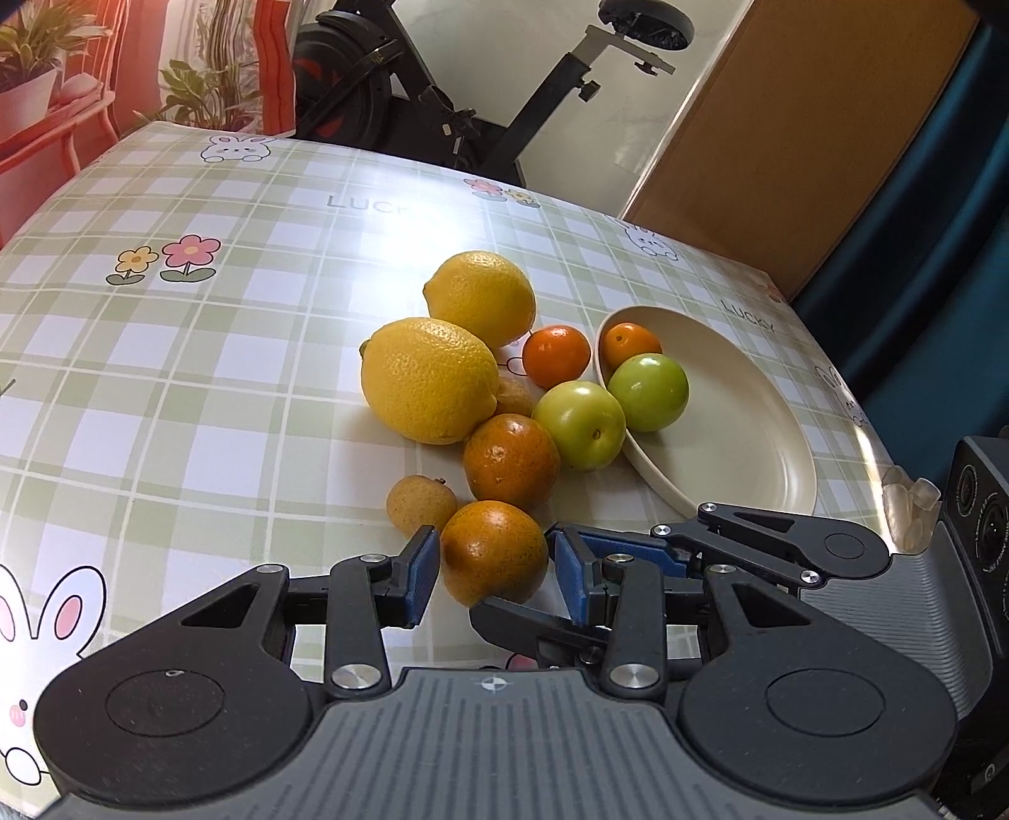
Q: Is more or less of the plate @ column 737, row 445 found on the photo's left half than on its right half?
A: less
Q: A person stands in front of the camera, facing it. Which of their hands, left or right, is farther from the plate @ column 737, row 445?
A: right
